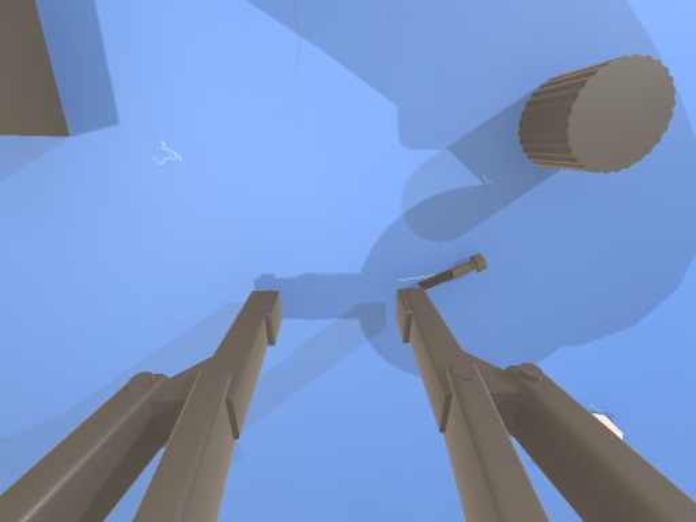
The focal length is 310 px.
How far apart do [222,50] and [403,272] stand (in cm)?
9.1

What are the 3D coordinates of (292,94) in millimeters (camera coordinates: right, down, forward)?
(-17, -51, 95)

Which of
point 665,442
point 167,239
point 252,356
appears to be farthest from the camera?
point 665,442

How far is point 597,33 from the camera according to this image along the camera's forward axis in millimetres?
94

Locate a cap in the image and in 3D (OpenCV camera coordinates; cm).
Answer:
[598,116], at (6.5, -3.7, 8.1)

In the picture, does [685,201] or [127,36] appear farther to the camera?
[685,201]

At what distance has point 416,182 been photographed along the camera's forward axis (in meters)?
0.11

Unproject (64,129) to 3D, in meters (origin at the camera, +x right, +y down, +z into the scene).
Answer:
(-0.084, -0.039, 0.093)

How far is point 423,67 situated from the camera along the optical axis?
0.09 meters

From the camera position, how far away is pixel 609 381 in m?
0.14

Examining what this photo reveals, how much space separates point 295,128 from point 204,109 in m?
0.03

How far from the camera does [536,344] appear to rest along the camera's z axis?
0.13 metres

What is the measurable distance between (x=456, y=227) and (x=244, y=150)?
3.03 inches

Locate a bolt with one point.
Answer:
(456, 271)

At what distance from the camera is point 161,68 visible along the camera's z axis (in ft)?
0.30

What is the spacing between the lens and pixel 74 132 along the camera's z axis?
0.10 m

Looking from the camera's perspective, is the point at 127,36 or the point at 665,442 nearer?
the point at 127,36

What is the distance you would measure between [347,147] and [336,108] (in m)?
0.01

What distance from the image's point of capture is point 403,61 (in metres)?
0.09
